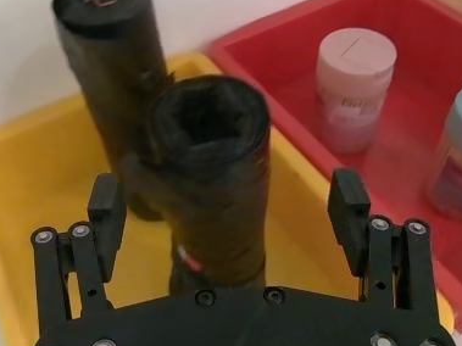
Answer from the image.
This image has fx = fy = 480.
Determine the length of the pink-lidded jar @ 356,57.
That's around 9.0 cm.
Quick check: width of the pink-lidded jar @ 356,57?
About 4.5 cm across.
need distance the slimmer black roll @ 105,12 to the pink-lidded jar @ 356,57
Just about 17.4 cm.
